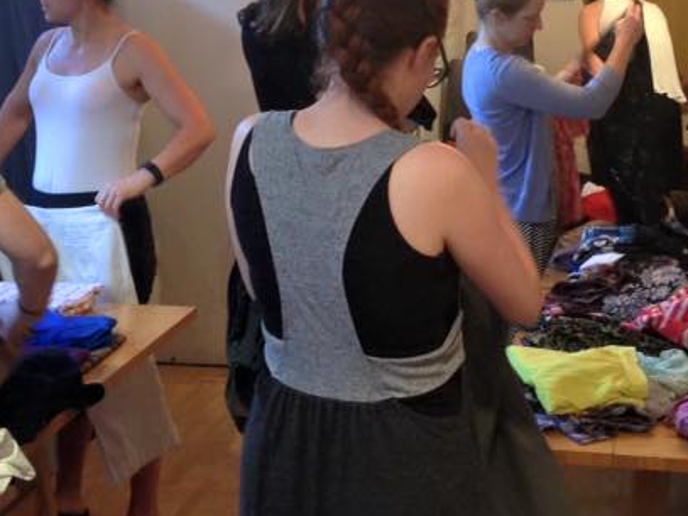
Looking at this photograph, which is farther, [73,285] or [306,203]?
[73,285]

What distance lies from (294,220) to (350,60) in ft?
0.76

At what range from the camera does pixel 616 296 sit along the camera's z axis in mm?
3190

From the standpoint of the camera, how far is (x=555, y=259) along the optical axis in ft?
12.1

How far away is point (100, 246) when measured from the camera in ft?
10.7

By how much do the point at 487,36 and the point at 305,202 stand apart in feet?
5.40

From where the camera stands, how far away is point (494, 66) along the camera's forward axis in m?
3.24

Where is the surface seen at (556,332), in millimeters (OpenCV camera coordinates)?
(473, 164, 2893)

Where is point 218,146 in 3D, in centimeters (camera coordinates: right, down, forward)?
(-46, -41, 483)

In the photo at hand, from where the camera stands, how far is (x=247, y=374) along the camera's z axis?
7.66ft

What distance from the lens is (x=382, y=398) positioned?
72.0 inches

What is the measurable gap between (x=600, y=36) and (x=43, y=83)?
200 centimetres

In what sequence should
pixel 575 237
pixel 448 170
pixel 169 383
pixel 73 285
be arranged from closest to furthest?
pixel 448 170 → pixel 73 285 → pixel 575 237 → pixel 169 383

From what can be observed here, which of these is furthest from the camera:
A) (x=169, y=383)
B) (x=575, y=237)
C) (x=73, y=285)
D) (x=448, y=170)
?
(x=169, y=383)

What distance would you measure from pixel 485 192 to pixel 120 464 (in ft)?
6.11

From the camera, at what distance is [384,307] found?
177 cm

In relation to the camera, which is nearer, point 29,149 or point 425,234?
point 425,234

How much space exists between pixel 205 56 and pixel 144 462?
1843mm

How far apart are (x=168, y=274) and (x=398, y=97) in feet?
10.7

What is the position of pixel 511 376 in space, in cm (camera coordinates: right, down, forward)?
(28, 20, 221)

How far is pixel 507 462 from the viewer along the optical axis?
2.27 metres

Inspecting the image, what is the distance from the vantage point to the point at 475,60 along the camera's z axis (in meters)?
3.31

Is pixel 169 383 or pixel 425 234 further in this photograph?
pixel 169 383
